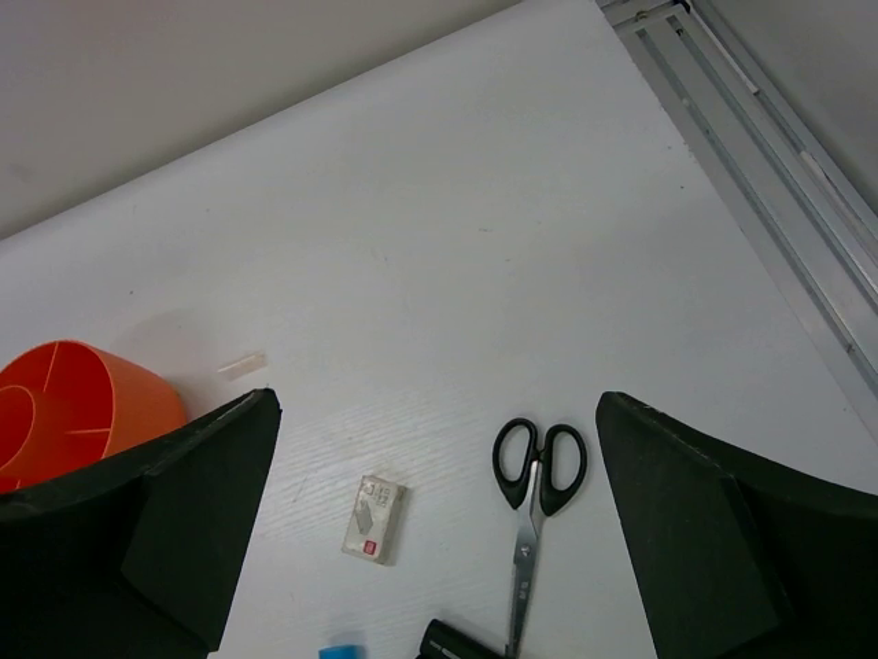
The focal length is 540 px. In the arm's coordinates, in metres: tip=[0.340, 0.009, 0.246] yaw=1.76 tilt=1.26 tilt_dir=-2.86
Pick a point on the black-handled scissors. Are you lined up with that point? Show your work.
Black-handled scissors: at (535, 486)
Going straight down, the gripper lands at: (536, 492)
Gap right in the picture ≈ -0.001 m
Gap up in the picture ≈ 0.004 m
Picture right, in the arm's axes = (cos(yaw), sin(yaw)) = (cos(1.76), sin(1.76)) = (-0.188, 0.982)
Picture up, in the arm's axes = (-sin(yaw), cos(yaw)) = (-0.982, -0.188)
Move = gap right × picture right + gap up × picture up = -0.001 × (-0.188, 0.982) + 0.004 × (-0.982, -0.188) = (-0.004, -0.002) m
Target = tip + move = (0.340, 0.009) + (-0.004, -0.002) = (0.336, 0.007) m
Length of the move = √((-0.004)² + (-0.002)²) = 0.004 m
Lined up (within 0.02 m)? 0.004 < 0.02, so yes
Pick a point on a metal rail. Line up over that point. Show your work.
Metal rail: at (768, 180)
Going straight down, the gripper lands at: (536, 492)
Gap right in the picture ≈ 0.198 m
Gap up in the picture ≈ 0.234 m
Picture right, in the arm's axes = (cos(yaw), sin(yaw)) = (cos(1.76), sin(1.76)) = (-0.188, 0.982)
Picture up, in the arm's axes = (-sin(yaw), cos(yaw)) = (-0.982, -0.188)
Move = gap right × picture right + gap up × picture up = 0.198 × (-0.188, 0.982) + 0.234 × (-0.982, -0.188) = (-0.267, 0.150) m
Target = tip + move = (0.340, 0.009) + (-0.267, 0.150) = (0.073, 0.159) m
Length of the move = √((-0.267)² + 0.150²) = 0.306 m
Already lined up (within 0.02 m)? 0.306 ≥ 0.02, so no
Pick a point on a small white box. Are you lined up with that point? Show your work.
Small white box: at (372, 516)
Going straight down, the gripper lands at: (536, 492)
Gap right in the picture ≈ -0.115 m
Gap up in the picture ≈ -0.015 m
Picture right, in the arm's axes = (cos(yaw), sin(yaw)) = (cos(1.76), sin(1.76)) = (-0.188, 0.982)
Picture up, in the arm's axes = (-sin(yaw), cos(yaw)) = (-0.982, -0.188)
Move = gap right × picture right + gap up × picture up = -0.115 × (-0.188, 0.982) + (-0.015) × (-0.982, -0.188) = (0.036, -0.110) m
Target = tip + move = (0.340, 0.009) + (0.036, -0.110) = (0.376, -0.101) m
Length of the move = √(0.036² + (-0.110)²) = 0.116 m
Lined up (within 0.02 m)? 0.116 ≥ 0.02, so no
